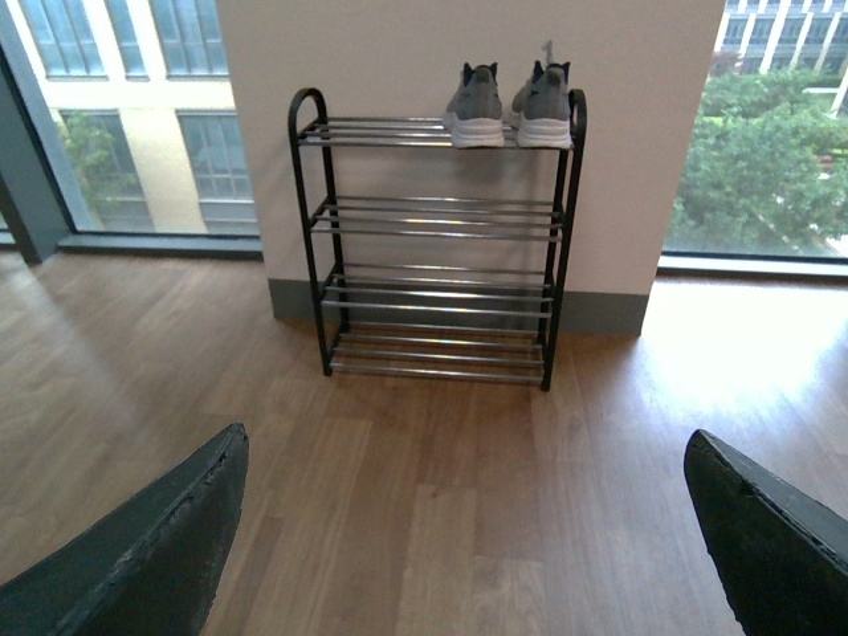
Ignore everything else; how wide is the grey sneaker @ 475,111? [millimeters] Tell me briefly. 88 mm wide.
